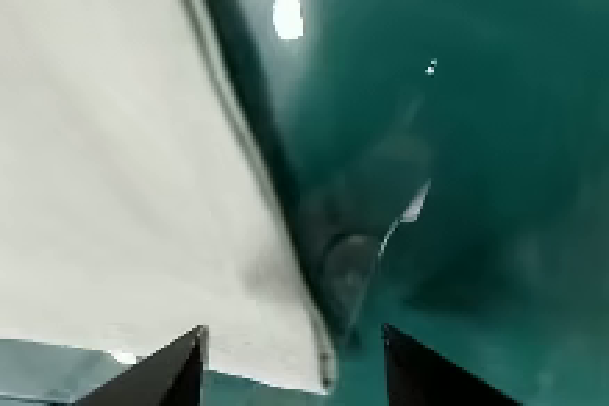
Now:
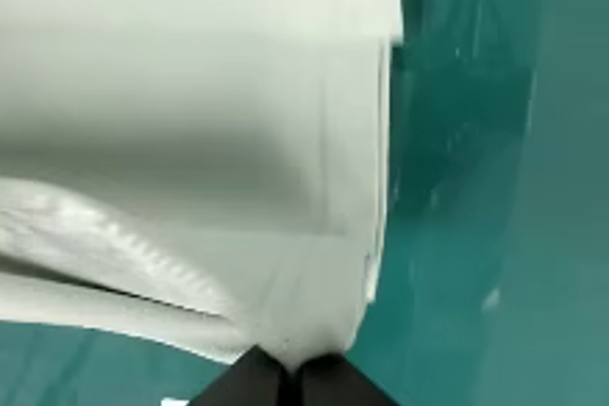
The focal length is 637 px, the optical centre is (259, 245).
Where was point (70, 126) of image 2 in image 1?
out of view
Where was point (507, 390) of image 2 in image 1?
out of view
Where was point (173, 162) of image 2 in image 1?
out of view
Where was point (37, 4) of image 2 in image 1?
out of view
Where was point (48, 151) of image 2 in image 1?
out of view
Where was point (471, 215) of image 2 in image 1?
out of view
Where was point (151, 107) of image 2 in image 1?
out of view
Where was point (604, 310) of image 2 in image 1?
out of view
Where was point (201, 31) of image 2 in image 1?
out of view
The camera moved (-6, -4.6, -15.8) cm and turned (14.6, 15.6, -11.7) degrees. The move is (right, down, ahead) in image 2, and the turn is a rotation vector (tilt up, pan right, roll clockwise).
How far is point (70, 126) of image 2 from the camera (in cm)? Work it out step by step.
In image 1: out of view, so can't triangulate
Depth ≈ 24.4 cm
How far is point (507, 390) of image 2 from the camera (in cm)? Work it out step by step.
In image 1: out of view, so can't triangulate
Depth ≈ 26.6 cm
